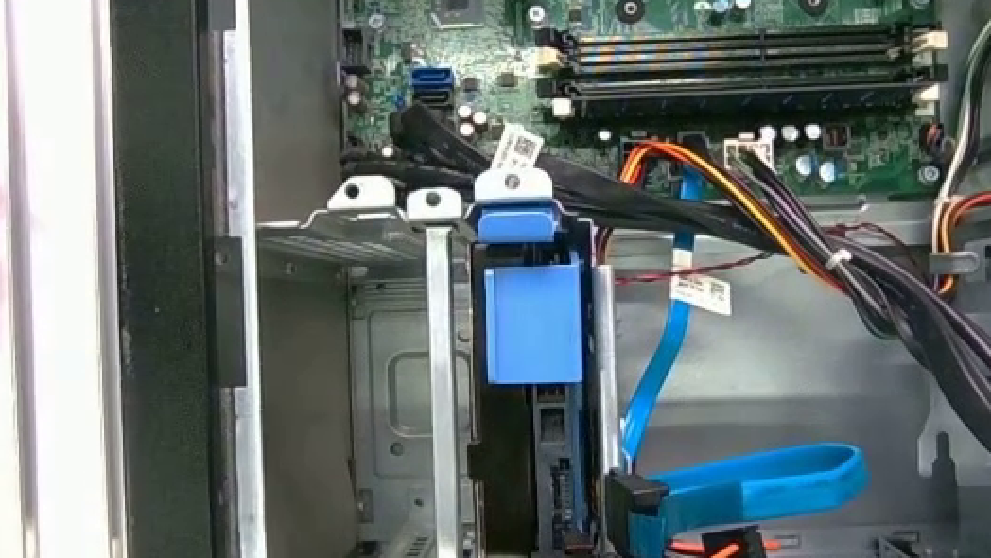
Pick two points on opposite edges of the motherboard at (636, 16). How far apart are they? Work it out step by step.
True size: about 24.6 cm
Endpoints: (343, 16), (937, 16)
Apparent size = 937 - 343 = 594 px
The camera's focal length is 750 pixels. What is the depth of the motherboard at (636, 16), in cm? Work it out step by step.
Distance from the camera = focal length * true size / apparent size = 750 * 24.6 / 594 = 31.1 cm
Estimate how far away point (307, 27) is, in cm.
26.5
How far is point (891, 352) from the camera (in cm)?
32.4
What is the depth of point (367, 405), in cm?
32.5
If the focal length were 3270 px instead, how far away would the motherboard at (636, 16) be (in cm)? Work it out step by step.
Distance from the camera = focal length * true size / apparent size = 3270 * 24.6 / 594 = 135.4 cm
